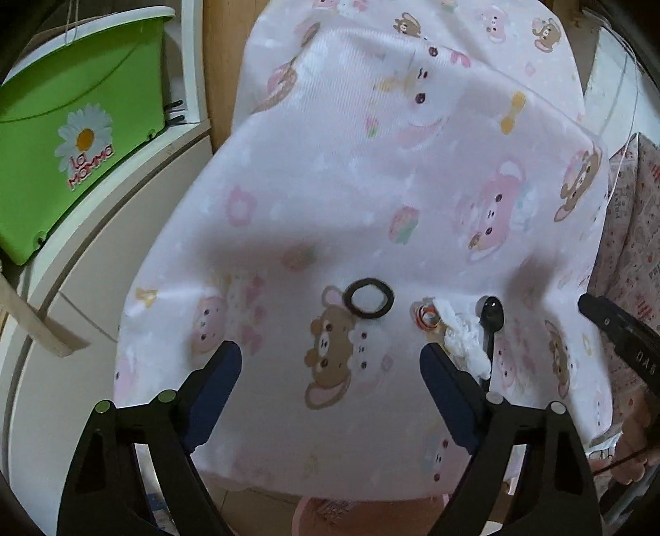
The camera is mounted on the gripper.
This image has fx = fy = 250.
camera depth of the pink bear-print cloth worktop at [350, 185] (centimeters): 15
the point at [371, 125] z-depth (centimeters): 13
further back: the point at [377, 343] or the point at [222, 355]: point at [377, 343]
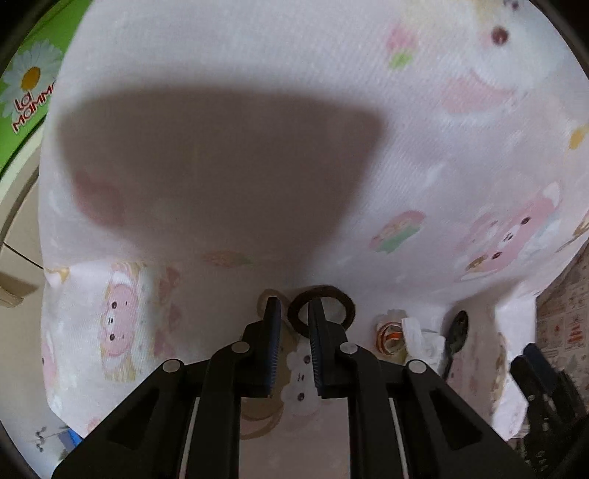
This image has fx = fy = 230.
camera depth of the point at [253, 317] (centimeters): 13
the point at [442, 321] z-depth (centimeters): 15
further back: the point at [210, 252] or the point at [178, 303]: point at [178, 303]
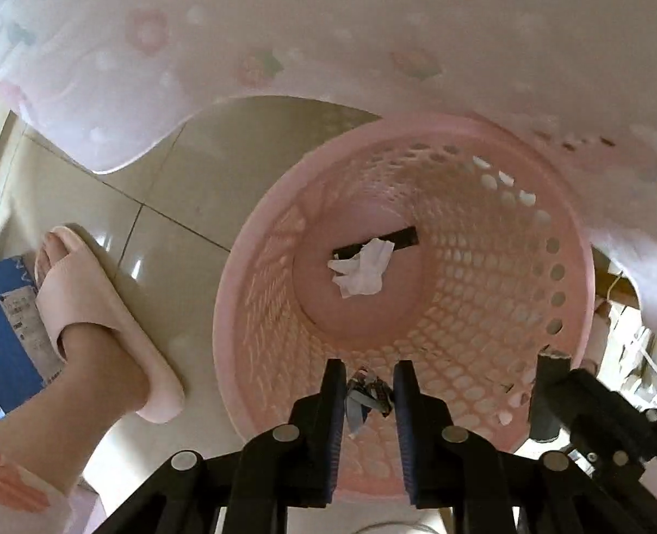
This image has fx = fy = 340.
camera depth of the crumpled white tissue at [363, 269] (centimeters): 36
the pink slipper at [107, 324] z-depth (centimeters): 31
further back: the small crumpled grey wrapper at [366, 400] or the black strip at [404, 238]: black strip
